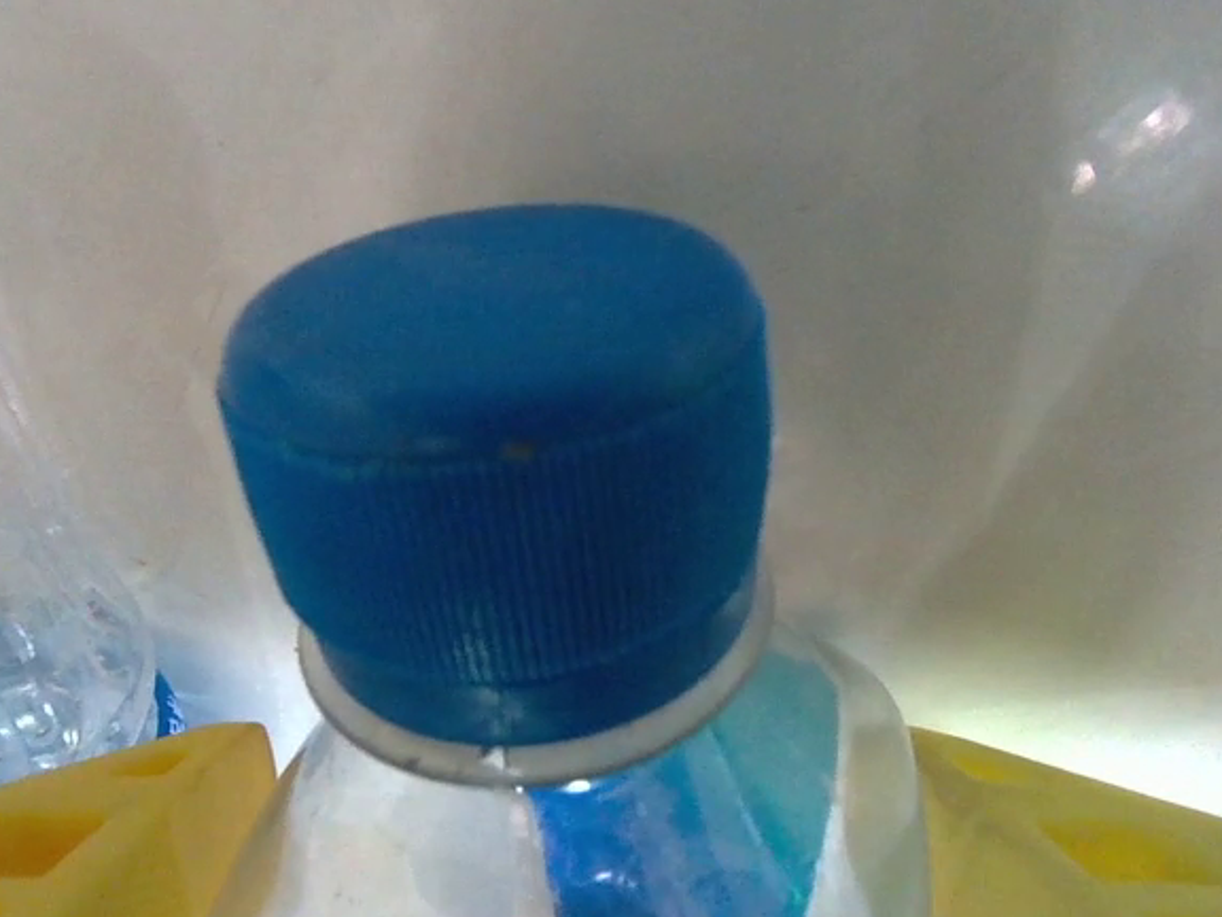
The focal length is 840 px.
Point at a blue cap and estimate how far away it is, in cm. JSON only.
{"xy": [499, 414], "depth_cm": 5.7}
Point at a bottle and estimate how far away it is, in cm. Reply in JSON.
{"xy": [578, 767], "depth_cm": 6.7}
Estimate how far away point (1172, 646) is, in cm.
8.0
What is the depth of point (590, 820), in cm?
6.8
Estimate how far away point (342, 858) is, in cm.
7.3
